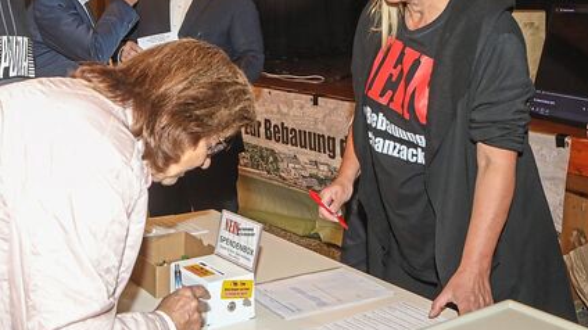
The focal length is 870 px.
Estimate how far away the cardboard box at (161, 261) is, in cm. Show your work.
Opposite edges: (136, 285), (191, 234)
Physical size: about 15.1 cm
Size in pixels = sqrt((191 - 136)^2 + (285 - 234)^2) = 75 px
Depth = focal length * physical size / size in pixels = 870 * 15.1 / 75 = 175.2 cm
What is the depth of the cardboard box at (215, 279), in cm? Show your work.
Opposite edges: (171, 290), (255, 290)
Physical size: about 14.7 cm
Size in pixels = 255 - 171 = 84 px
Depth = focal length * physical size / size in pixels = 870 * 14.7 / 84 = 152.2 cm
